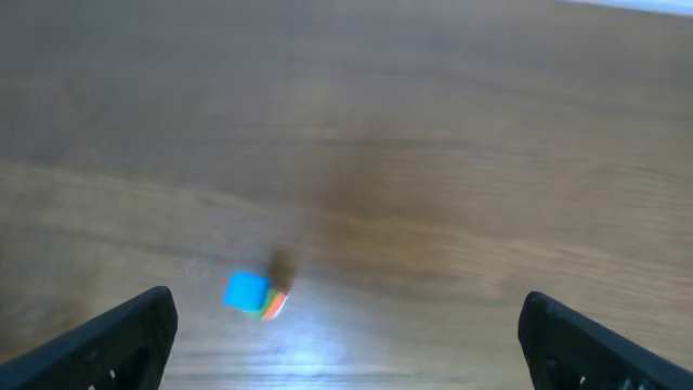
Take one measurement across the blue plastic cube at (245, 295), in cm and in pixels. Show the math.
Real size ≈ 3.1 cm
Opposite edges: (242, 310), (250, 274)
Size in the image = √((250 − 242)² + (310 − 274)²) = 37 px
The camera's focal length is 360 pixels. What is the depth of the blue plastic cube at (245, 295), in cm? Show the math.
Depth = focal length × real size / size in the image = 360 × 3.1 / 37 = 30.2 cm
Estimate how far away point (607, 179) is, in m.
0.449
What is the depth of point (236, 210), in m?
0.432
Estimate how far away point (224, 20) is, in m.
0.507
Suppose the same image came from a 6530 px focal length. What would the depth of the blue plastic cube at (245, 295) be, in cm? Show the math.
Depth = focal length × real size / size in the image = 6530 × 3.1 / 37 = 547.1 cm
